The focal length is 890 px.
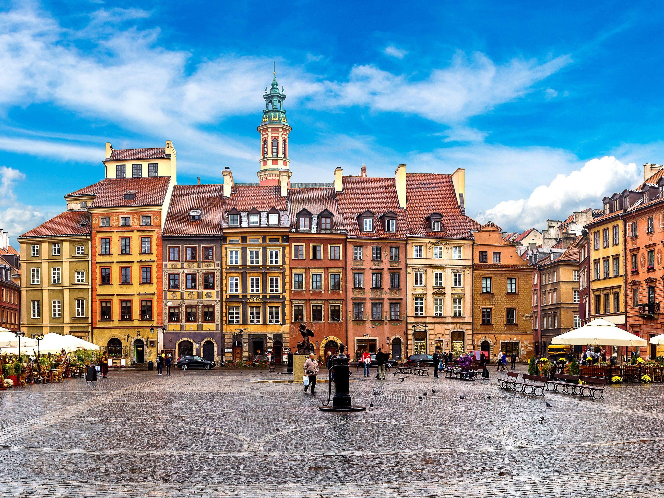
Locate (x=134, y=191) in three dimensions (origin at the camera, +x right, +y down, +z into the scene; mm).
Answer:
(-16711, -4825, 74159)

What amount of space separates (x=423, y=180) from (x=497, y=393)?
48.4 m

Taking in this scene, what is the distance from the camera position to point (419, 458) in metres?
15.8

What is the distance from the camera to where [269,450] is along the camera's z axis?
16836 mm

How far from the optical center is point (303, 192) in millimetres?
78649

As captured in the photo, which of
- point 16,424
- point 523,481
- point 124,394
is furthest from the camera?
point 124,394

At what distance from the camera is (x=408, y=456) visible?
52.6 ft

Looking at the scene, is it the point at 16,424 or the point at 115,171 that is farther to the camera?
the point at 115,171

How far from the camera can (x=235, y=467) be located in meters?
14.8

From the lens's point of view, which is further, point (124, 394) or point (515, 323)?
point (515, 323)

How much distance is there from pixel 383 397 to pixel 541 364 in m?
16.4

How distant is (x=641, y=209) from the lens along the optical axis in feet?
205

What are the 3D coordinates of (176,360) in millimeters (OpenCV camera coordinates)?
(-12664, 9064, 71601)

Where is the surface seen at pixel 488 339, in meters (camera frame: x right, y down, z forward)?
(13.32, 7.70, 77.10)

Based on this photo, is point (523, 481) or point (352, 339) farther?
point (352, 339)

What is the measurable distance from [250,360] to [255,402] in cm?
4205

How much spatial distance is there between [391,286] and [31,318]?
100 ft

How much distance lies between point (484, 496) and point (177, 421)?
11714 mm

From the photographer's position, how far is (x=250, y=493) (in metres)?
12.5

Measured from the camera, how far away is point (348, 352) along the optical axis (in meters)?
73.4

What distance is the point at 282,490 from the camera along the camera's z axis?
12.7 meters

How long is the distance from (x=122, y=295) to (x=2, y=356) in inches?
977

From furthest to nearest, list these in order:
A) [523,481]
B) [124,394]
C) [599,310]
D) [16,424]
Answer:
[599,310] > [124,394] > [16,424] > [523,481]
